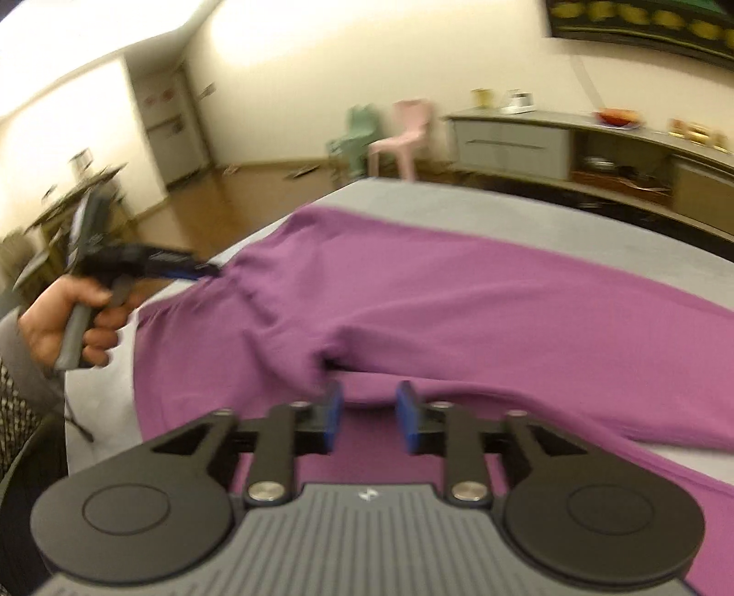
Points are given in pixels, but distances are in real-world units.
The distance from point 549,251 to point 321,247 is 303 mm.
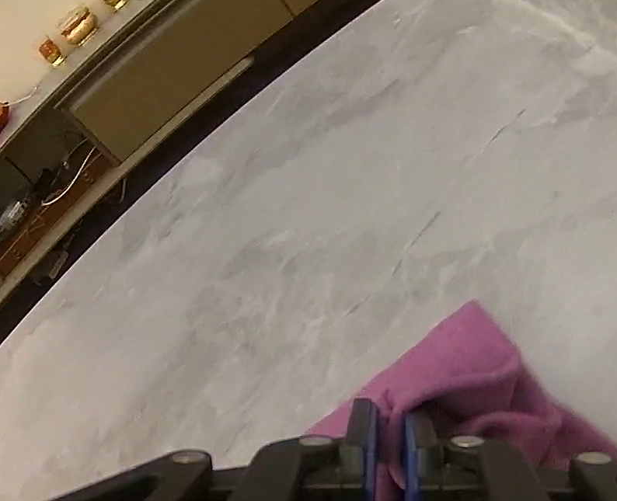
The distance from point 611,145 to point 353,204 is 136 mm.
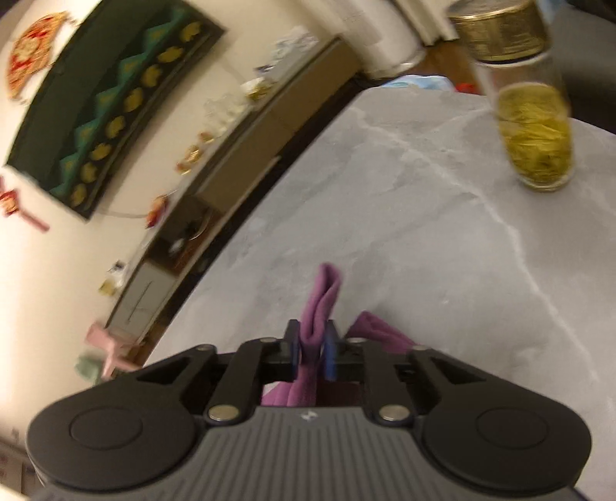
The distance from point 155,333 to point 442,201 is 2218 mm.
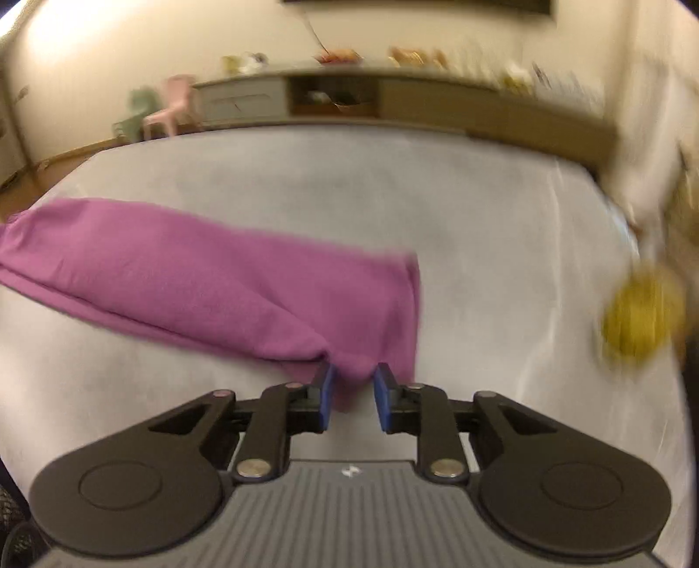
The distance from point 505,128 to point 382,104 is 592 mm.
